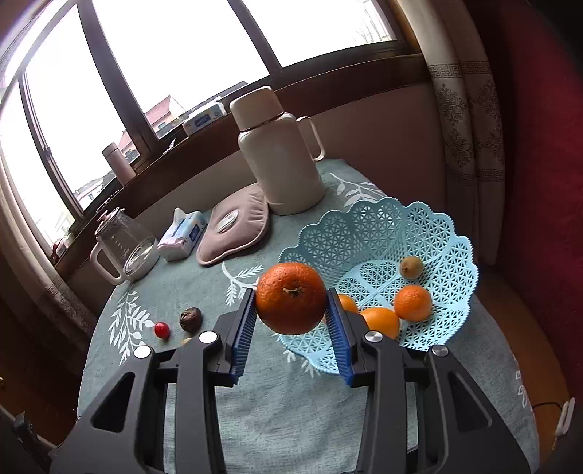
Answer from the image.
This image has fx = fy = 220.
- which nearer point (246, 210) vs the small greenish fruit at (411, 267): the small greenish fruit at (411, 267)
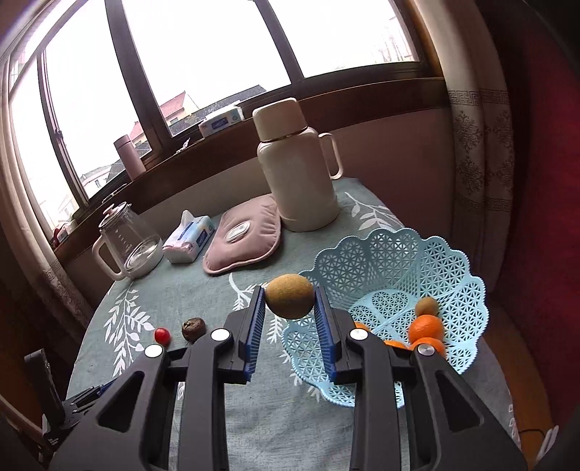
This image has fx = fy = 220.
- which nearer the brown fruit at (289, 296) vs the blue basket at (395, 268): the brown fruit
